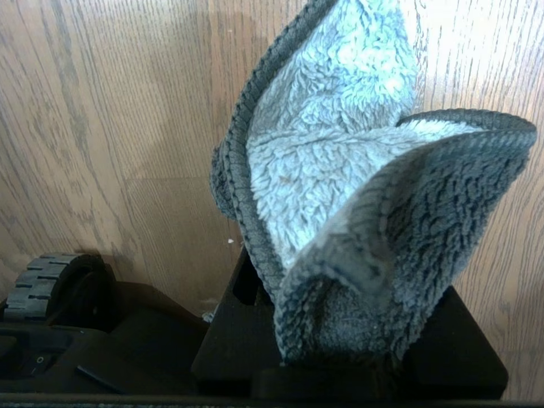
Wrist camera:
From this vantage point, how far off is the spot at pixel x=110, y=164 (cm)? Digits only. 51.3
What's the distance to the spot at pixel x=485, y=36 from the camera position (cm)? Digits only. 38.9
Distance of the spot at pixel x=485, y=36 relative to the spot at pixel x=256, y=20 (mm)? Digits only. 258
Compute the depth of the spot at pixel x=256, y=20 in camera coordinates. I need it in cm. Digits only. 42.4
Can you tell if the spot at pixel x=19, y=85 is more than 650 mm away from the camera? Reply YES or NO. NO
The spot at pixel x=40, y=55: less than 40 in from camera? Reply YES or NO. YES
